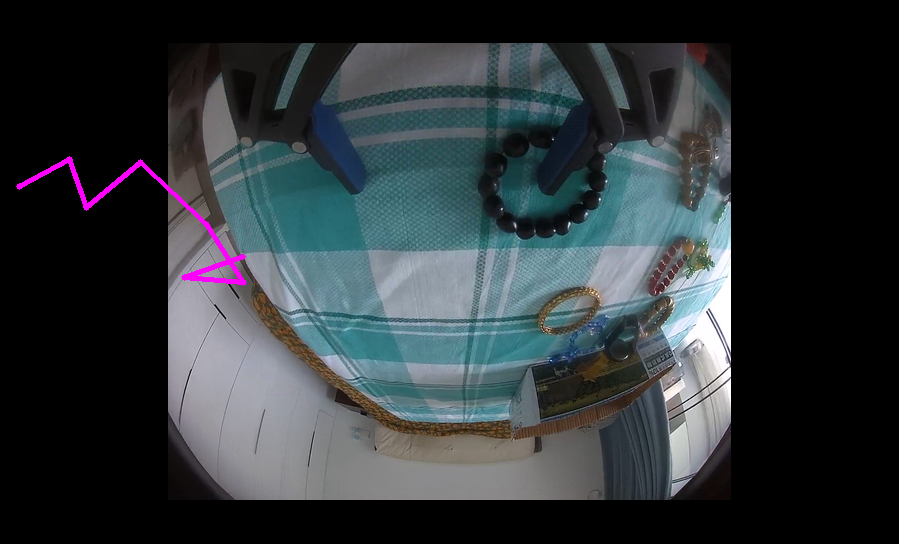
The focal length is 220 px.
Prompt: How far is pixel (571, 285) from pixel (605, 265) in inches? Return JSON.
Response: {"value_in": 1.4}

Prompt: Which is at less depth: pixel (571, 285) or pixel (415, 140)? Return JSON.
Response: {"value": "pixel (415, 140)"}

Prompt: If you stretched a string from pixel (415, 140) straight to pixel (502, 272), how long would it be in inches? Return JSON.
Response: {"value_in": 4.1}

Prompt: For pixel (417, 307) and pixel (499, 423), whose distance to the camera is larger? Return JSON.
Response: {"value": "pixel (499, 423)"}

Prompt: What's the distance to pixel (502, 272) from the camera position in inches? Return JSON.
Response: {"value_in": 5.9}

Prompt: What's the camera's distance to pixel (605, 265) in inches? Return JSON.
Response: {"value_in": 5.8}

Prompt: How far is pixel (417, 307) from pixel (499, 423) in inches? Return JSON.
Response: {"value_in": 78.3}

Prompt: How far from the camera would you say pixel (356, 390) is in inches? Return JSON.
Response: {"value_in": 47.0}

